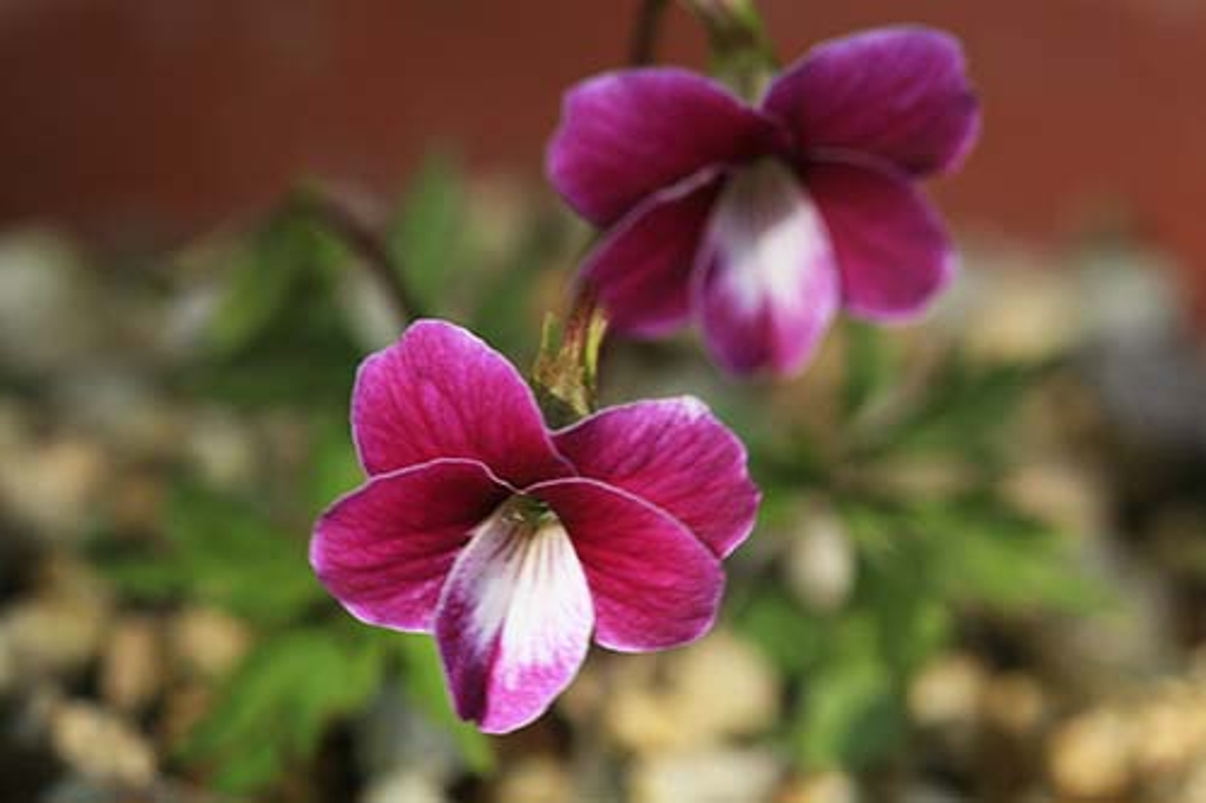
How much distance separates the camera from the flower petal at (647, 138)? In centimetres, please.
14.9
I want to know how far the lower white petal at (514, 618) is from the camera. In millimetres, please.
142
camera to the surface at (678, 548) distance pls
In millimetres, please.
137
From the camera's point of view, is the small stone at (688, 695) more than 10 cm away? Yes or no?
yes
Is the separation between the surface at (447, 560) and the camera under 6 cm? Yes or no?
no
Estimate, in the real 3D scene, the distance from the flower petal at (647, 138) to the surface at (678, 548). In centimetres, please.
2.3
